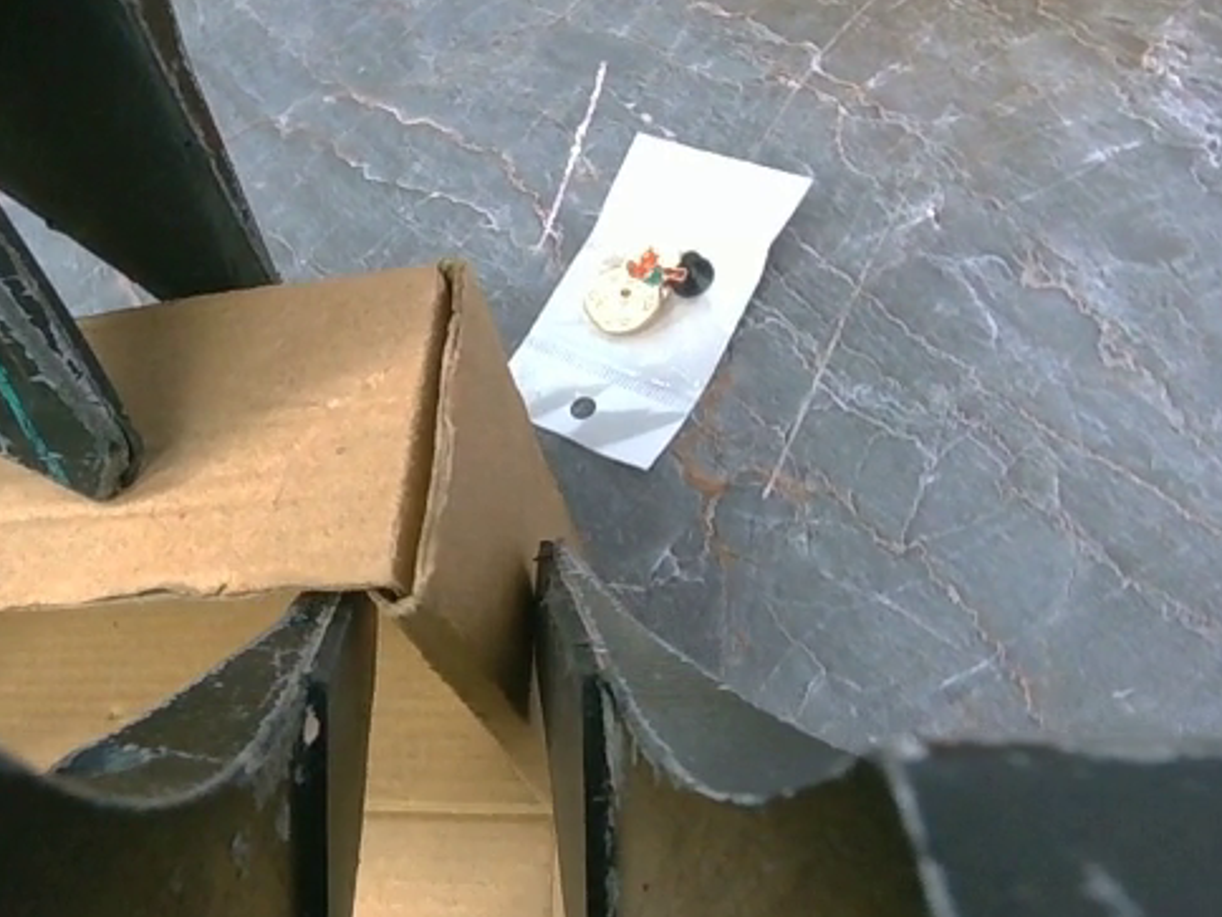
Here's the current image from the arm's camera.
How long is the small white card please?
Approximately 7.6 cm.

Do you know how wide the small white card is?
Approximately 4.1 cm.

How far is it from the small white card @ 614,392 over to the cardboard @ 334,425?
Approximately 11.0 cm.

